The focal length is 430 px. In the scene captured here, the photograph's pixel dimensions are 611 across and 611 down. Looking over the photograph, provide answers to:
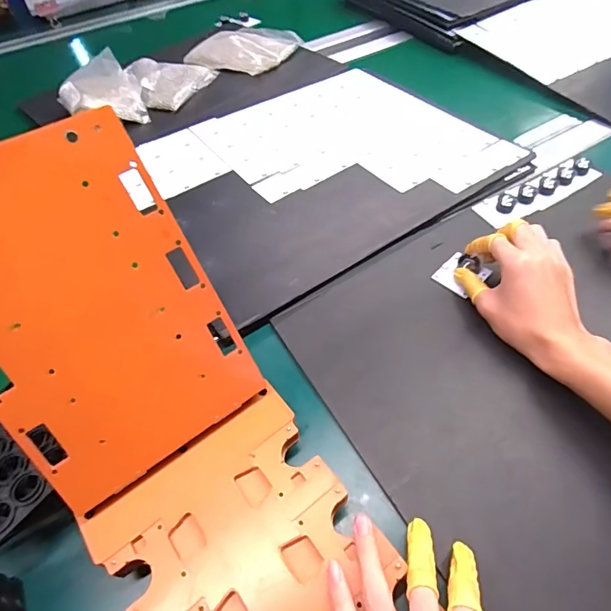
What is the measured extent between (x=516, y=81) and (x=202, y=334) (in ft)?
2.38

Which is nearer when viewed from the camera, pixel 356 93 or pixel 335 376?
pixel 335 376

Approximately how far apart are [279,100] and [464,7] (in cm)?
38.6

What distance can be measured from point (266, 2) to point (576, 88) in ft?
2.89

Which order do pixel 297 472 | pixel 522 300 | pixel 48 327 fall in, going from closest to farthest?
pixel 48 327 < pixel 297 472 < pixel 522 300

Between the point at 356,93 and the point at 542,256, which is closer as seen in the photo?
the point at 542,256

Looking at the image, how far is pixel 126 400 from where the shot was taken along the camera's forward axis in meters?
0.31

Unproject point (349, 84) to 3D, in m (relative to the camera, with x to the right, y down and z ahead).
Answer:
(0.073, -0.368, 0.714)

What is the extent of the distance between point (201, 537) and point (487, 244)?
35.6cm

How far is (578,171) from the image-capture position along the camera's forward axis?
1.819 feet

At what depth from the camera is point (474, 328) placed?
416mm

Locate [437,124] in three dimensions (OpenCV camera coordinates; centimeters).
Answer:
(19.8, -27.1, 64.2)

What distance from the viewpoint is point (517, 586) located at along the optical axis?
295 mm

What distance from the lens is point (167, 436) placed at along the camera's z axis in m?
0.32

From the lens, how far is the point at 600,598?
289 mm

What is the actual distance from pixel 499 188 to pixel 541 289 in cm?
22.0

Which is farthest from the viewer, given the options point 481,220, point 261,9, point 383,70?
point 261,9

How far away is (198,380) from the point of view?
328 mm

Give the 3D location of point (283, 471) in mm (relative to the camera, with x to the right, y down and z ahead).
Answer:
(-17, 125, 325)

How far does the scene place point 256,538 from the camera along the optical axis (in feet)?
0.98

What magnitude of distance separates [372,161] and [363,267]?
189 millimetres

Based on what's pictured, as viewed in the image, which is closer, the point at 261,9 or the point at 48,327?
the point at 48,327

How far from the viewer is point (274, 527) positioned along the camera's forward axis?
0.30 meters
